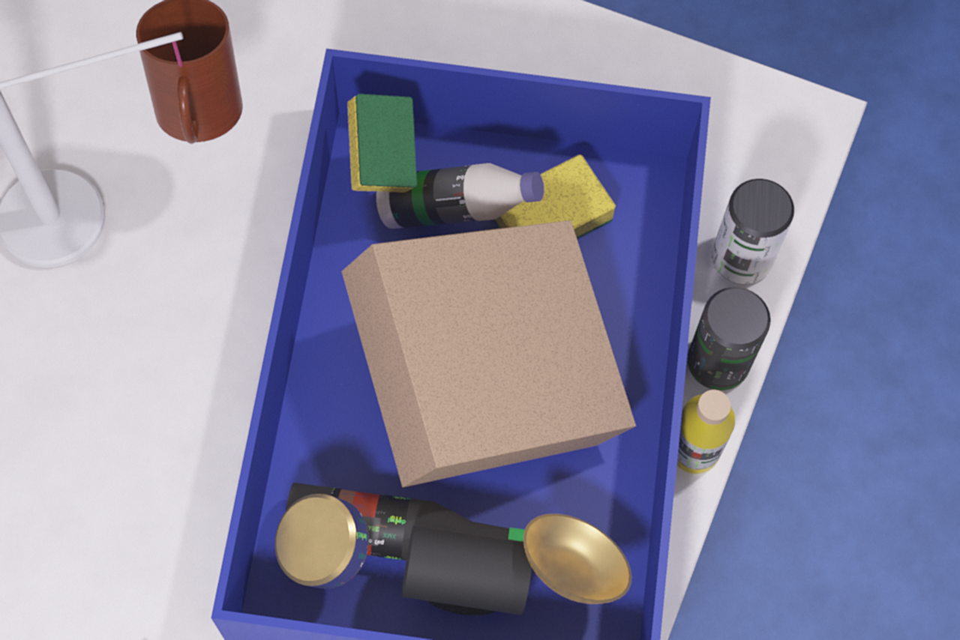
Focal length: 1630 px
**How far is the can at (728,338) away from the mug at (193,85)? A rough figure will do.**
0.6 meters

**Compute the norm of the vector from the spot at (274,417) to the spot at (677,639). A rough figure will do.**
0.8 meters

**How far is the mug at (193,85) from where the picture was taken? A rough figure will do.**
1.5 meters

**How much further from the lens than the spot at (664,143) is the spot at (677,639)? A rough figure will do.**
0.4 meters

